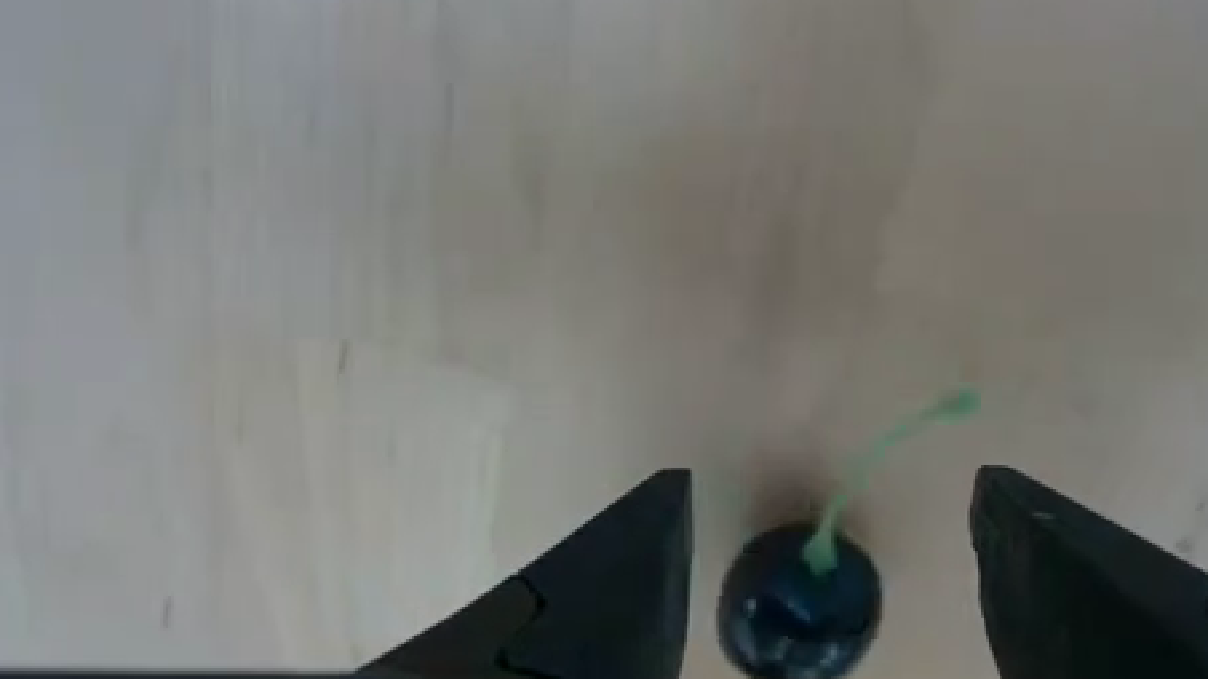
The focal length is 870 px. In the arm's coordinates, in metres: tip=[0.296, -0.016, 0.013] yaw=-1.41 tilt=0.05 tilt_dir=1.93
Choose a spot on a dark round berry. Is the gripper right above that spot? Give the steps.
Dark round berry: at (803, 613)
Going straight down, the gripper lands at: (806, 414)
Offset right in the picture ≈ -0.001 m
Offset up in the picture ≈ -0.023 m
Picture right, in the arm's axes = (cos(yaw), sin(yaw)) = (cos(-1.41), sin(-1.41)) = (0.160, -0.987)
Picture up, in the arm's axes = (-sin(yaw), cos(yaw)) = (0.987, 0.160)
Move = offset right × picture right + offset up × picture up = -0.001 × (0.160, -0.987) + (-0.023) × (0.987, 0.160) = (-0.023, -0.003) m
Goal = tip + move = (0.296, -0.016) + (-0.023, -0.003) = (0.273, -0.019) m
Length of the move = √((-0.023)² + (-0.003)²) = 0.023 m
Lined up (within 0.02 m)? 0.023 ≥ 0.02, so no
